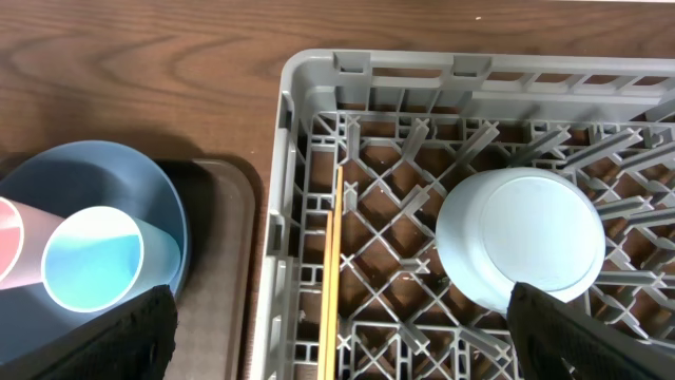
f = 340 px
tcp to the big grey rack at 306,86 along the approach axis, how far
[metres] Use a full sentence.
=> In the pointing direction, the distance still to close between the jaws and the big grey rack at 306,86 is 0.241 metres.
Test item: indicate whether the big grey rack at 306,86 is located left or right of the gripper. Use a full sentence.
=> In the photo, the big grey rack at 306,86 is found to the left of the gripper.
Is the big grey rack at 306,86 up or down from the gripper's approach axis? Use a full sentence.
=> To aim directly at the big grey rack at 306,86, the end effector must shift, in its own frame, up.
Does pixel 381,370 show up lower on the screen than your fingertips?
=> Yes.
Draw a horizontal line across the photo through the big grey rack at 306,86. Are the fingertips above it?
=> No.
